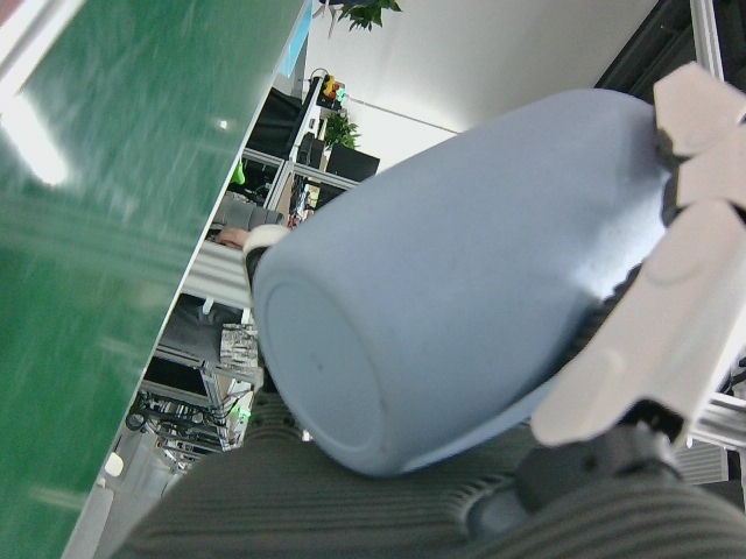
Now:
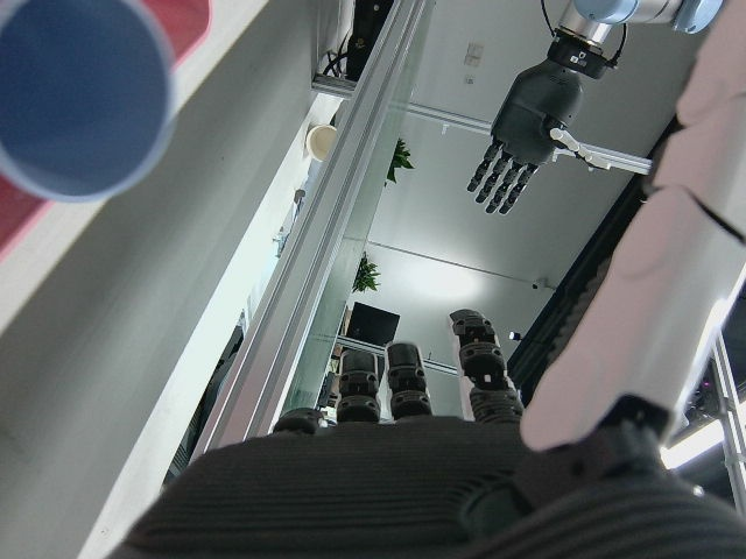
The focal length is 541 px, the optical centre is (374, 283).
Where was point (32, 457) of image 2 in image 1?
out of view
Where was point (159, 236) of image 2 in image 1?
out of view
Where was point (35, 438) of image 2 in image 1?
out of view
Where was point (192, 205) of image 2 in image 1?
out of view
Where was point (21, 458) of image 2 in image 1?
out of view
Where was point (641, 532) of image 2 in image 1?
on the gripper
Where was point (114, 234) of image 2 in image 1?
out of view
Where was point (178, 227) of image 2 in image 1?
out of view
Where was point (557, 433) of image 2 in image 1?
on the gripper
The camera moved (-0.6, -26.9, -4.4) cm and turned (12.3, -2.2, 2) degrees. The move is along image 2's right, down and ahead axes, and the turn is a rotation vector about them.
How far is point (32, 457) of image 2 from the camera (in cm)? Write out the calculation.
In image 1: out of view, so can't triangulate
Depth by eye ≈ 47.3 cm
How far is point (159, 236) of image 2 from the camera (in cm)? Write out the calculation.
In image 1: out of view, so can't triangulate
Depth by eye ≈ 60.3 cm
